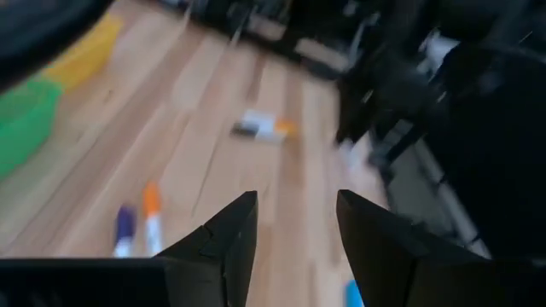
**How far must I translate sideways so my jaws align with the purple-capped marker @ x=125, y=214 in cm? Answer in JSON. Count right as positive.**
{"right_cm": -14.4}

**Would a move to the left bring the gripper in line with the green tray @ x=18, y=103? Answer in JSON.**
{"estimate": true}

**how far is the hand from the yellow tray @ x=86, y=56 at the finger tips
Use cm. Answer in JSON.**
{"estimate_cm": 33.8}

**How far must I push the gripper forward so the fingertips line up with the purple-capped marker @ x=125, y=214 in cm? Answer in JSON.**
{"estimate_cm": 11.6}

